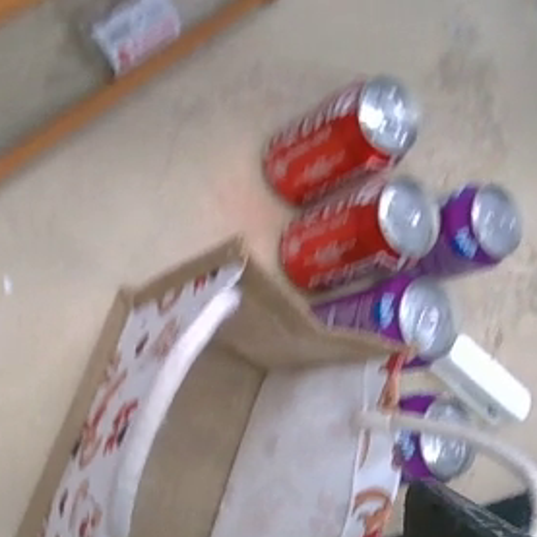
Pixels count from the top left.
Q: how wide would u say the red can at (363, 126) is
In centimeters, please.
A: 5.7 centimetres
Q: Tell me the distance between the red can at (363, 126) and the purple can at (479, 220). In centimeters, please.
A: 11.5 centimetres
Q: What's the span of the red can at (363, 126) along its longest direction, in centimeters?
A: 12.2 centimetres
